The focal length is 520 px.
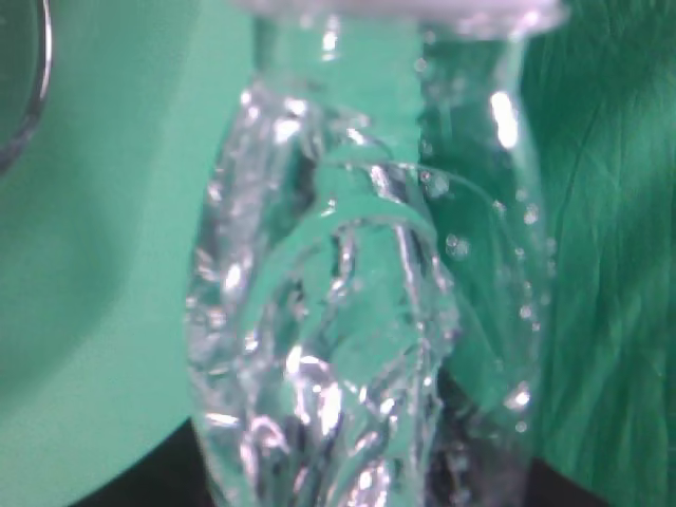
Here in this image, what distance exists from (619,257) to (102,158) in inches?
13.50

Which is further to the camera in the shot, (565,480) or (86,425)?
(86,425)

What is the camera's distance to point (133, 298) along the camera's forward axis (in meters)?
0.20

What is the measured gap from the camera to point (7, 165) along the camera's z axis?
0.16 metres

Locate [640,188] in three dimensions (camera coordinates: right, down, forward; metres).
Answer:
(0.216, -0.033, 0.376)

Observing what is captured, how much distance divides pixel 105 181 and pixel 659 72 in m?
0.39

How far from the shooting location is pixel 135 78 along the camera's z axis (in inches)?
7.94

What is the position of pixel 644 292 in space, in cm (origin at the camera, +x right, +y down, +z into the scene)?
(21.1, 4.0, 36.2)

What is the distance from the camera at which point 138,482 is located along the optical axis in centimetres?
6.9

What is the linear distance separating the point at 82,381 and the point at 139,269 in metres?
0.04

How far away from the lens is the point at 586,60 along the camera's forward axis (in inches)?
16.26

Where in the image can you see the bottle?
(358, 307)

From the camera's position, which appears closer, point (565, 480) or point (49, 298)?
point (565, 480)

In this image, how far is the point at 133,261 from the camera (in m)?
0.20

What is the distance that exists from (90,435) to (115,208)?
8.0 centimetres

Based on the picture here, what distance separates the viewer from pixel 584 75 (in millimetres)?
411

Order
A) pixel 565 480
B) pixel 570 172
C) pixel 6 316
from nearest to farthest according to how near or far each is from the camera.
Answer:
pixel 565 480
pixel 6 316
pixel 570 172

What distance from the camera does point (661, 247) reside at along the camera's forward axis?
362mm
